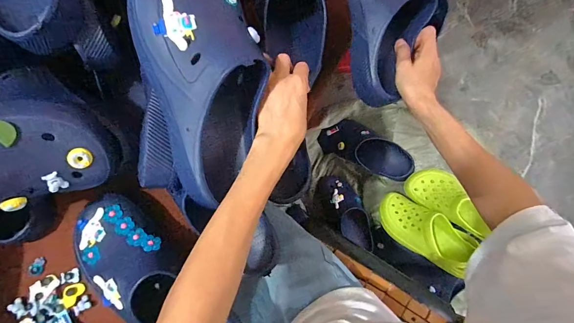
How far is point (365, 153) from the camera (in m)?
0.93
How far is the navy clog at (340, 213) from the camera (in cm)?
97.5
